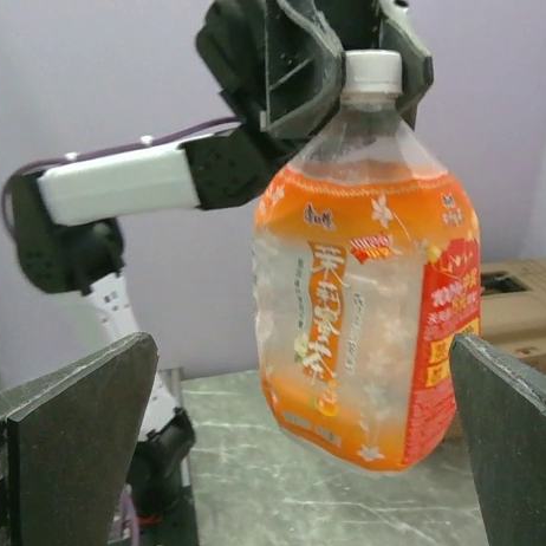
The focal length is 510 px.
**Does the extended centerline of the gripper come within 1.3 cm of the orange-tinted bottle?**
No.

